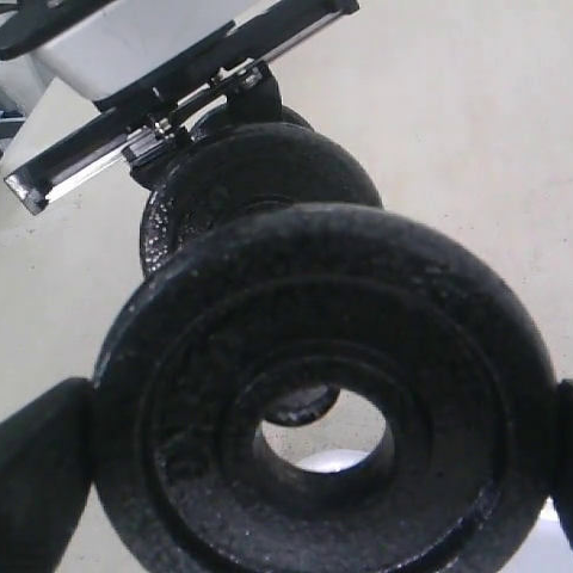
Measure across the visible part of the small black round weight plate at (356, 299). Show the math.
Physical size: about 7.4 cm
Edge pixels: (97, 389), (554, 389)
Apparent size = 554 - 97 = 457 px
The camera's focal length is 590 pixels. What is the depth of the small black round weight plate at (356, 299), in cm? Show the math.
Distance = focal length * physical size / apparent size = 590 * 7.4 / 457 = 9.6 cm
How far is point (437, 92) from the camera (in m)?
0.517
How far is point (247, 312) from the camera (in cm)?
9.0
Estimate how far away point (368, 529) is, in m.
0.098
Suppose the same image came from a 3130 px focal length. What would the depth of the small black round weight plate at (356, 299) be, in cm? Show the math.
Distance = focal length * physical size / apparent size = 3130 * 7.4 / 457 = 50.7 cm
